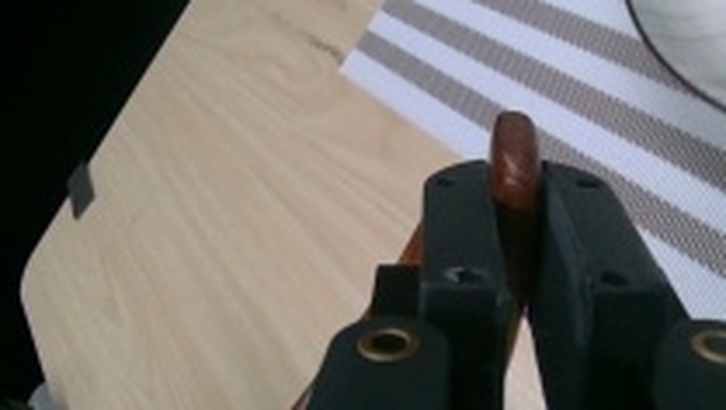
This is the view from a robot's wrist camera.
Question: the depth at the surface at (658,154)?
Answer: about 24.0 cm

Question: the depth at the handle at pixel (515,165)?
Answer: about 10.1 cm

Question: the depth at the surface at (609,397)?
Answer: about 7.4 cm

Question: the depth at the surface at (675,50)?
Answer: about 21.4 cm

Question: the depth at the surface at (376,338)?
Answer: about 7.2 cm

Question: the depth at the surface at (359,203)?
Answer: about 33.5 cm

